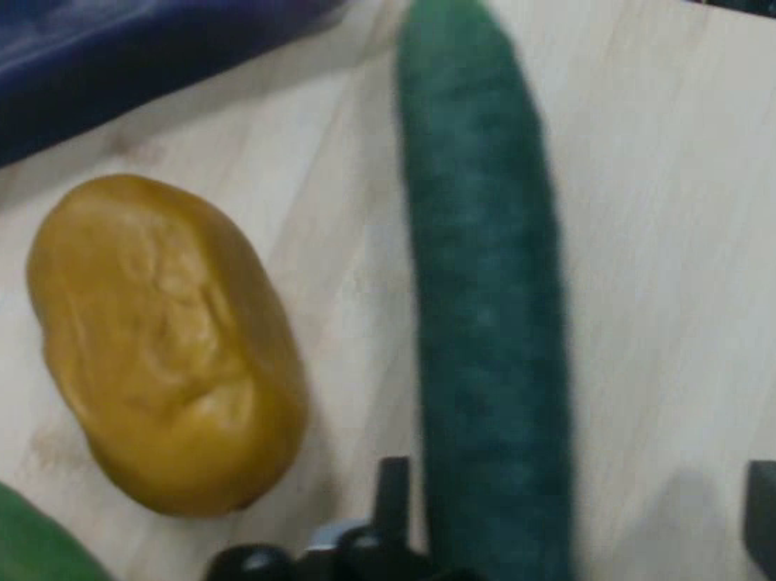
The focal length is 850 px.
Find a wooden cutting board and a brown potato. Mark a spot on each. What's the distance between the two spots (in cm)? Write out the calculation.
Wooden cutting board: pixel (713, 255), depth: about 22.6 cm
Brown potato: pixel (165, 346), depth: about 19.0 cm
Gap in the image plane: about 13.6 cm
Depth gap = 22.6 - 19.0 = 3.6 cm
Distance = sqrt(gap in the image plane^2 + depth gap^2) = sqrt(13.6^2 + 3.6^2) = 14.1 cm
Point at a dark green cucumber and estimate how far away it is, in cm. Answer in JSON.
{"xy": [482, 280], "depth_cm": 20.0}
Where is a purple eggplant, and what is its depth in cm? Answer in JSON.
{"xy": [109, 49], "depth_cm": 24.3}
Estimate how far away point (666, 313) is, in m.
0.23
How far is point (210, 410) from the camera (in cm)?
18.9
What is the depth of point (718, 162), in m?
0.23
